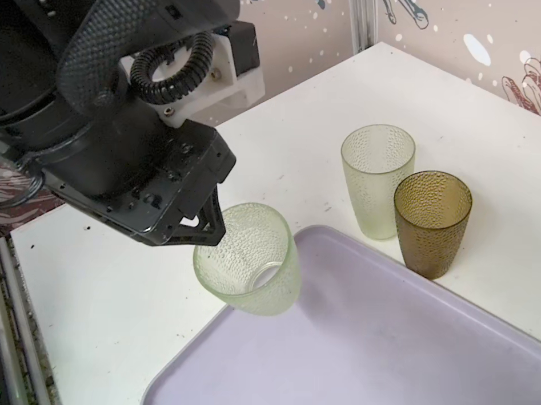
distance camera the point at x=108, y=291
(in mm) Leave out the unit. 514
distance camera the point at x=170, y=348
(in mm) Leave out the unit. 438
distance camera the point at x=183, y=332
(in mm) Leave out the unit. 447
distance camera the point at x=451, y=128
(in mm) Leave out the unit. 566
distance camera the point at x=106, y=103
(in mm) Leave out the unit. 198
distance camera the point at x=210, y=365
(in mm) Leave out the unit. 406
